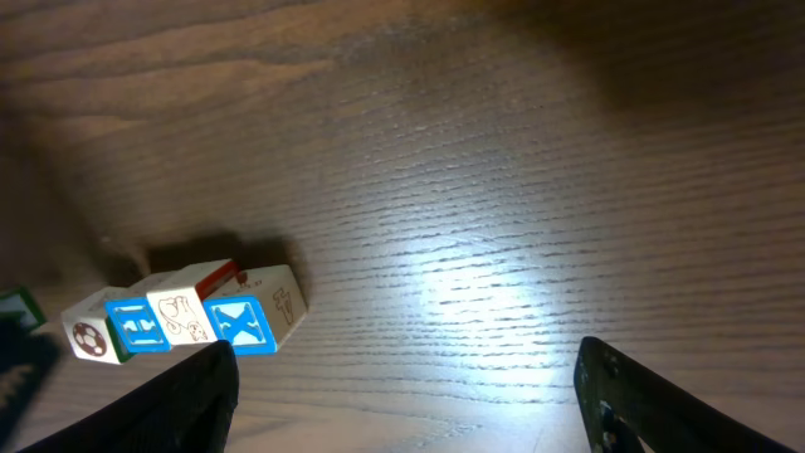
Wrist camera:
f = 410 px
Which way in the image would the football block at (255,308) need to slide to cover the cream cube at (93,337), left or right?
Left.
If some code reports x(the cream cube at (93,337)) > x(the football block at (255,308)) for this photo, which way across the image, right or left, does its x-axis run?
Left.
